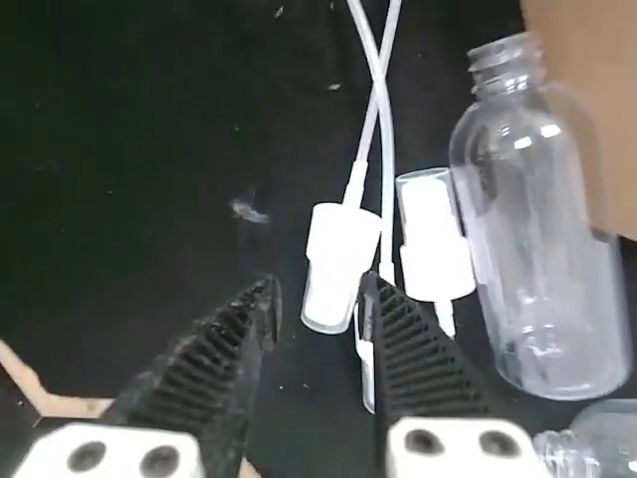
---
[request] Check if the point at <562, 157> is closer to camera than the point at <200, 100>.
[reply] yes
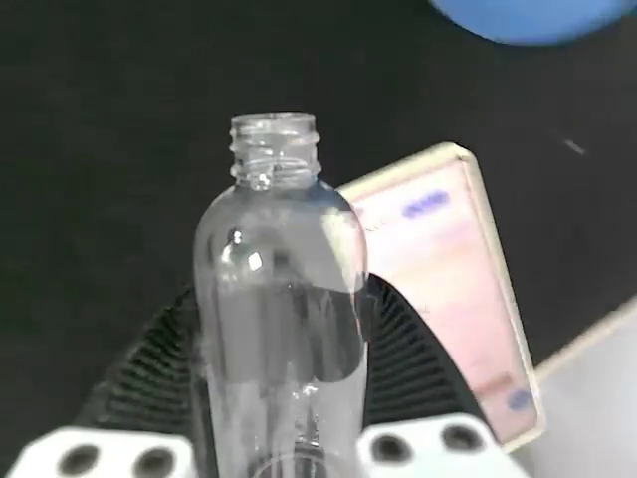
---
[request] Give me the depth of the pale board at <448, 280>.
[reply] 8.9 inches
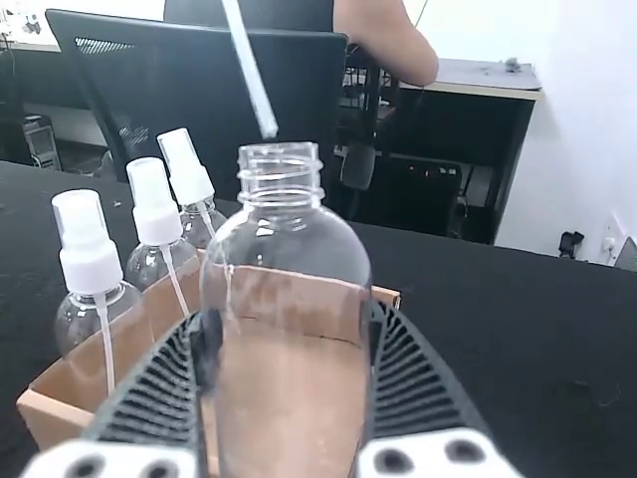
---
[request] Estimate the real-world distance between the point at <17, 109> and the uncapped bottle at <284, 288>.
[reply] 91.3 inches
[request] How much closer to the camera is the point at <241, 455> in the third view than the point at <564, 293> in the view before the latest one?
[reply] 5.2 inches
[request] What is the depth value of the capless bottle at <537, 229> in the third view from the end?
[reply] 5.3 inches
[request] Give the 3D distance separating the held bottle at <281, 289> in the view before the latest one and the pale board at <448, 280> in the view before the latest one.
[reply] 5.4 inches
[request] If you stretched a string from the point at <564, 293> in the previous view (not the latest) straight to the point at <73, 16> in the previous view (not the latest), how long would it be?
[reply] 10.7 inches
